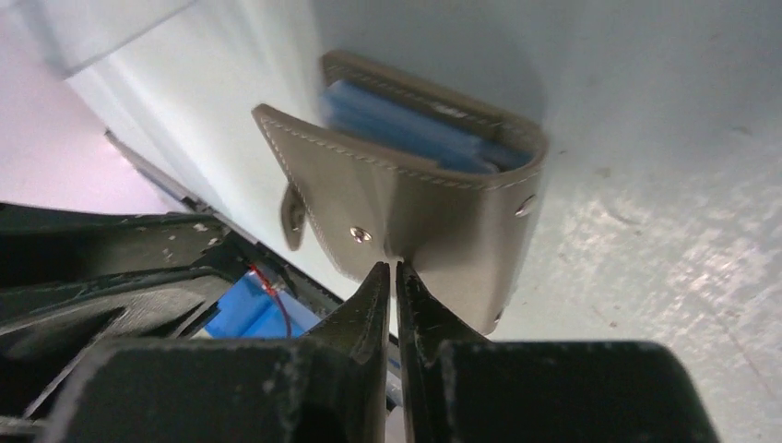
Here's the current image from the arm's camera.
Q: What's the distance from my viewpoint to the card holder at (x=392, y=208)?
A: 11.2 centimetres
